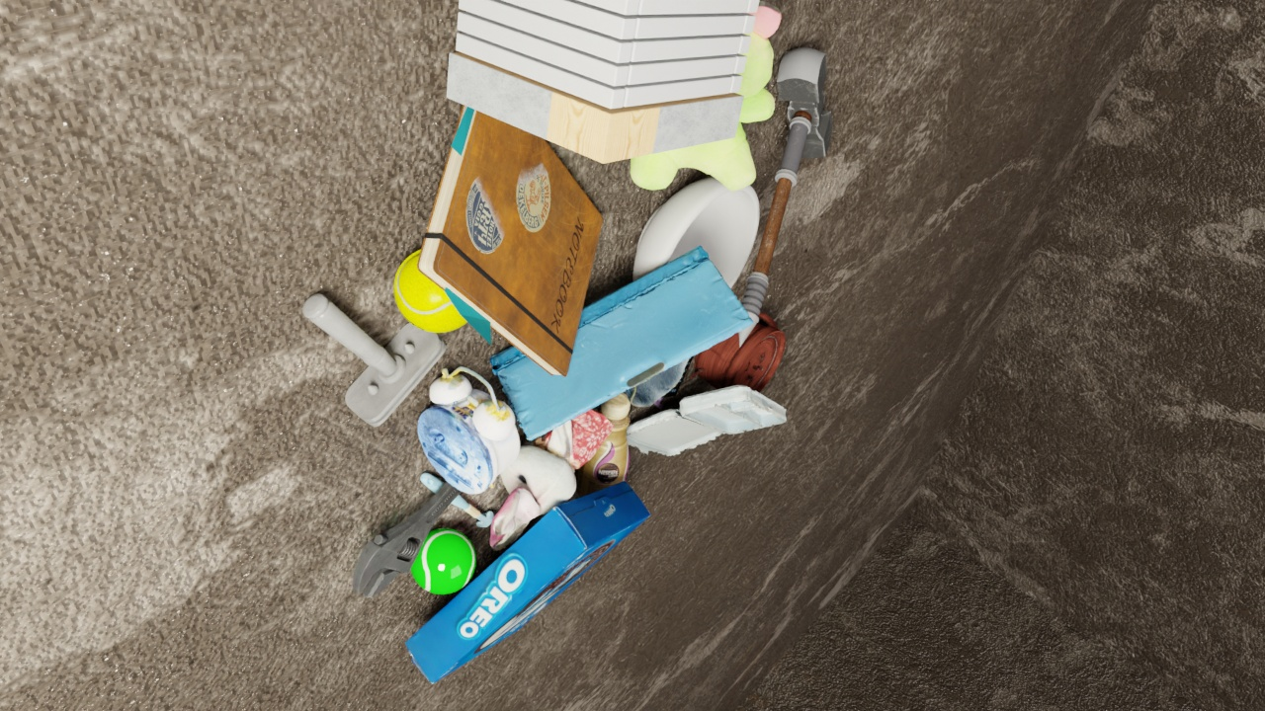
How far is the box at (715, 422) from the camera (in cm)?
118.5
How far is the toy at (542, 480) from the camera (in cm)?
93.2
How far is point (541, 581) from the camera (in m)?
0.964
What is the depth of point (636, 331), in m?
0.802
